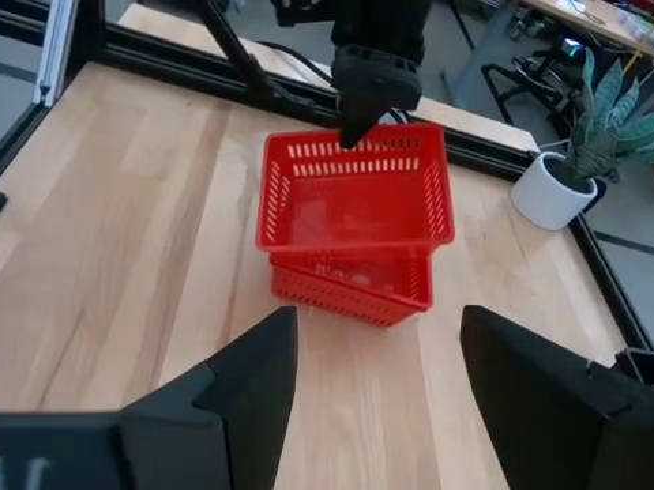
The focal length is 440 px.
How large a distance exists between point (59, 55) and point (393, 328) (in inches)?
18.31

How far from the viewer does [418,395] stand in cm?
39.7

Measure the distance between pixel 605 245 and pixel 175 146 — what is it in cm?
234.6

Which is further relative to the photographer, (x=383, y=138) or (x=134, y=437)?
(x=383, y=138)

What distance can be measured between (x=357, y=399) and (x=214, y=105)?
41.5 cm

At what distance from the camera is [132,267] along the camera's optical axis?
0.39 meters

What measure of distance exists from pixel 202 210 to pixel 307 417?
0.23 m

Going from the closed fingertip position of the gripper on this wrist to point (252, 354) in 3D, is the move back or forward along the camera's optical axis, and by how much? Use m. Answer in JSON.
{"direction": "back", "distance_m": 0.032}

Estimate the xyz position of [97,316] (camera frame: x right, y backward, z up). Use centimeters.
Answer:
(-18.3, -35.5, -5.7)

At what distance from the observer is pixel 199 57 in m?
0.61

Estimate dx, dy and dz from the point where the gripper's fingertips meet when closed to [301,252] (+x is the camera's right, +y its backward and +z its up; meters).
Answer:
(-0.033, -0.248, 0.013)

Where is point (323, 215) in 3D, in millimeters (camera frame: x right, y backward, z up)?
(-3, -423, 28)

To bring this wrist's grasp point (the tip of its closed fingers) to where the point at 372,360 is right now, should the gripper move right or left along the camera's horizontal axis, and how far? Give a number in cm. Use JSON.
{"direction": "right", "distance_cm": 3.0}

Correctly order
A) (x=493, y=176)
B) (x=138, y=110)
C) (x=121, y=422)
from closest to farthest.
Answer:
(x=121, y=422), (x=138, y=110), (x=493, y=176)

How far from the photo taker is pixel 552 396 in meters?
0.07

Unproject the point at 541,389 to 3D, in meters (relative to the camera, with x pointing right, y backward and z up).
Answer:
(0.035, -0.071, -0.024)

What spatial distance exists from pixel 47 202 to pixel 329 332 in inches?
11.26

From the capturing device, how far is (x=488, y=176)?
2.255ft

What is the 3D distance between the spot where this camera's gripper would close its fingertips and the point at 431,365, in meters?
0.34

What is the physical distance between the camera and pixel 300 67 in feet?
2.33

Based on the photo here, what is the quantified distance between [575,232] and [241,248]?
0.51 metres

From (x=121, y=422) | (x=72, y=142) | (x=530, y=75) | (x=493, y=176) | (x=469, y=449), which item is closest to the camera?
(x=121, y=422)

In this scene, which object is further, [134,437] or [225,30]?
[225,30]

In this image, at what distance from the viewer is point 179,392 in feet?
0.21

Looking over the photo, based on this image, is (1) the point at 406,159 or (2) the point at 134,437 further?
(1) the point at 406,159

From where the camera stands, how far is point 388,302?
37.9 centimetres

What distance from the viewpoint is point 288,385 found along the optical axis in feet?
0.30
